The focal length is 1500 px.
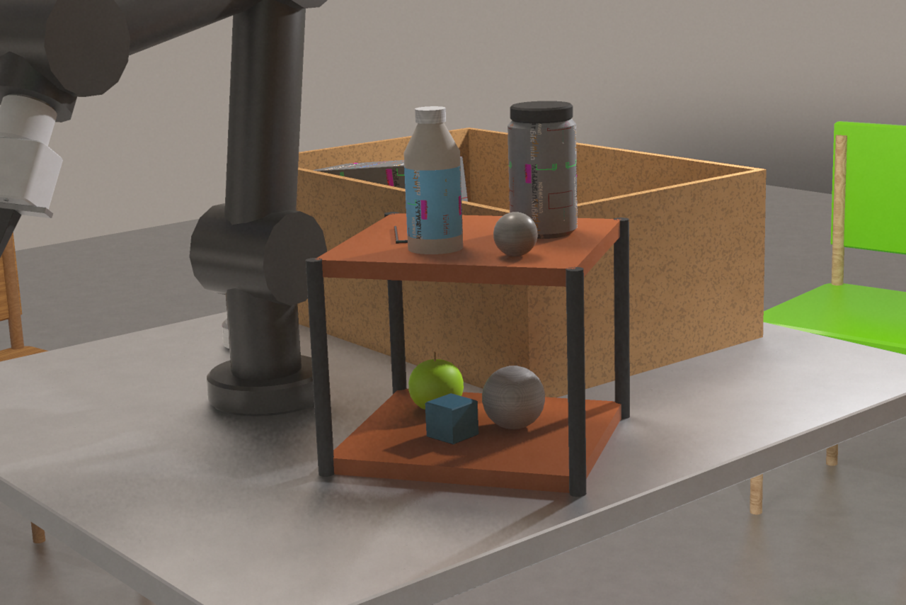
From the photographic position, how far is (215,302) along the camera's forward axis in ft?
18.095

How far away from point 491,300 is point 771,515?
6.206 ft

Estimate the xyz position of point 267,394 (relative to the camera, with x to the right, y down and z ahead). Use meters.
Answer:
(-0.210, 0.104, 1.701)

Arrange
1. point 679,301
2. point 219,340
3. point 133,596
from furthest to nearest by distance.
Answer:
1. point 133,596
2. point 219,340
3. point 679,301

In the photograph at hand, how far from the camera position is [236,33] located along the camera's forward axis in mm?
1677

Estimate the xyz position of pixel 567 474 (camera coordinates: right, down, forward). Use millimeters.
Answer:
(111, 166, 1454)

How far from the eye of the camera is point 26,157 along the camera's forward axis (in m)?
1.430

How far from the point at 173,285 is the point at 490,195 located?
365.0 cm

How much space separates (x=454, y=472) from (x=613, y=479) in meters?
0.158

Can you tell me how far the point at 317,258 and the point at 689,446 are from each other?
436mm

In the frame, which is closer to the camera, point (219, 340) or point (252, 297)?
point (252, 297)

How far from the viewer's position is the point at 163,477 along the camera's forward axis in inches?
60.37

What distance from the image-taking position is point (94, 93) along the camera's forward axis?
147.7 cm

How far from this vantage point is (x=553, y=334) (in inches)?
67.60

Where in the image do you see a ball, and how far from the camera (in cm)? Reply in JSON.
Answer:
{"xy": [515, 234], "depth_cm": 142.9}

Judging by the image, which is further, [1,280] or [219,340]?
[1,280]

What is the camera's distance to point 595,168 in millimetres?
2129

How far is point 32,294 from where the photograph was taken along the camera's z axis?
5741 millimetres
